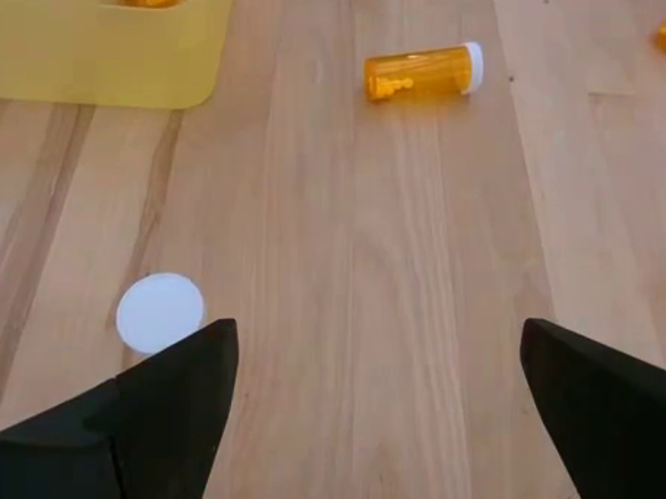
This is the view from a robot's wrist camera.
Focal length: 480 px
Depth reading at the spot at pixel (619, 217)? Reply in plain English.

The distance from the camera to the spot at pixel (619, 217) comes out to 9.6 inches.

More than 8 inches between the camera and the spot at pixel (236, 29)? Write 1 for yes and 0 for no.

1

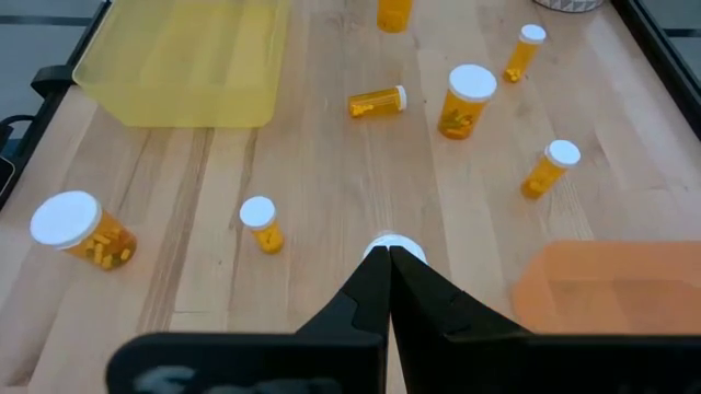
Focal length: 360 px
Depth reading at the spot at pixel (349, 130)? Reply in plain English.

The distance from the camera to the spot at pixel (349, 130) comes out to 15.2 inches.

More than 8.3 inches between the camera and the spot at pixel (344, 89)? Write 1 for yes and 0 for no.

1

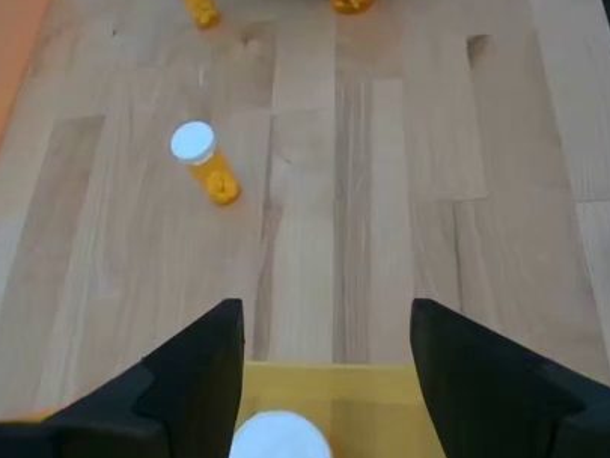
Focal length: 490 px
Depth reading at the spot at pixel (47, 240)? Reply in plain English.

The distance from the camera to the spot at pixel (47, 240) comes out to 13.6 inches.

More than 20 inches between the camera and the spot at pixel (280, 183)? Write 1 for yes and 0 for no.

0

